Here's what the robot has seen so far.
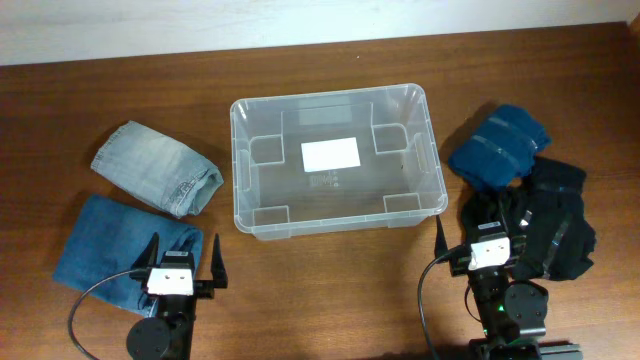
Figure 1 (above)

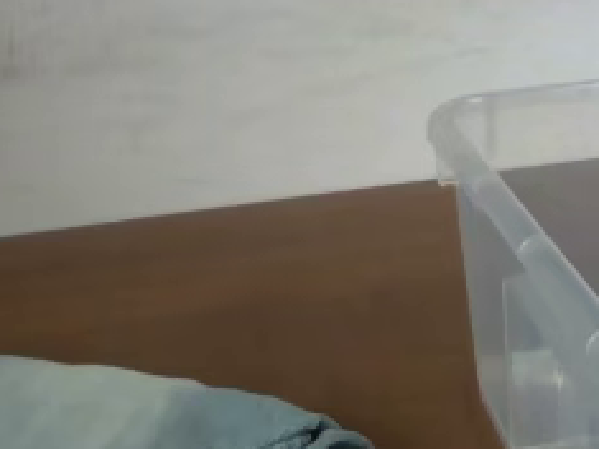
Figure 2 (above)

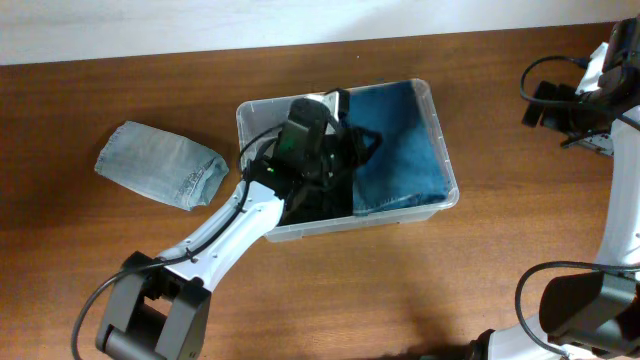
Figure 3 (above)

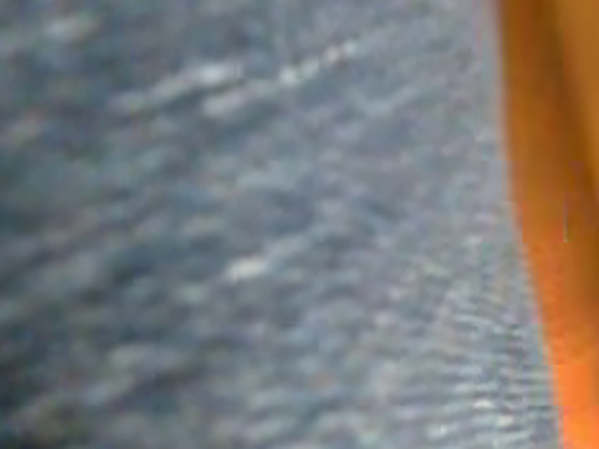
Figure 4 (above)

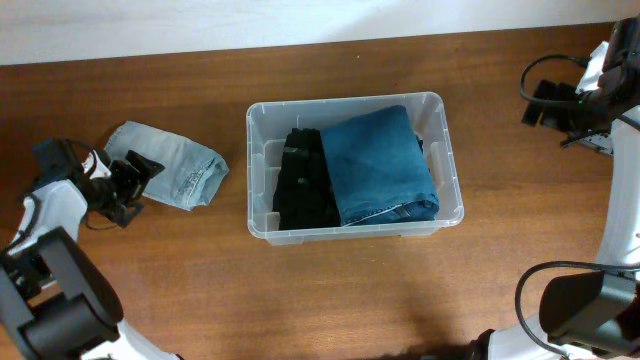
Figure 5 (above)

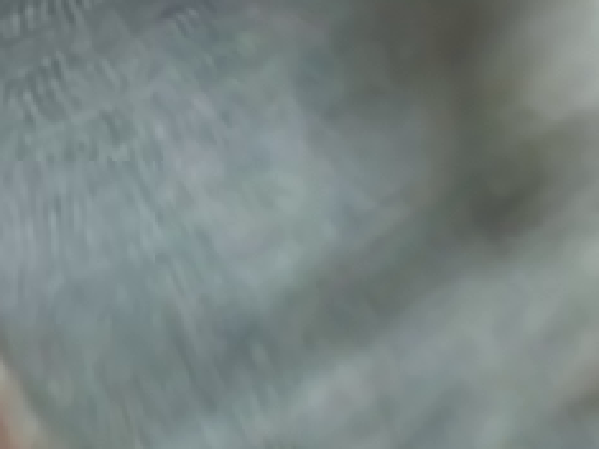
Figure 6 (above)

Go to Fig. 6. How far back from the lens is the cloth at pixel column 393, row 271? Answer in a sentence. The camera is 14.2 cm from the cloth at pixel column 393, row 271.
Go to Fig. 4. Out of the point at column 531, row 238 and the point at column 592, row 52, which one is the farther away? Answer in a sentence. My answer is the point at column 592, row 52.
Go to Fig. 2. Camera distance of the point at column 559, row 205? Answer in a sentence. The depth is 37.8 cm.
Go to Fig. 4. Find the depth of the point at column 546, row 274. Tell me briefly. Around 62.0 cm.
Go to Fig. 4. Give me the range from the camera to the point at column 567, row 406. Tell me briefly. About 59.1 cm from the camera.
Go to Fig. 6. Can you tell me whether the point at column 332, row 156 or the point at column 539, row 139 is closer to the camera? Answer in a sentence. It looks like the point at column 332, row 156 is nearer.
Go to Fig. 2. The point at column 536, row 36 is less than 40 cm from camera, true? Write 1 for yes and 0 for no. 0
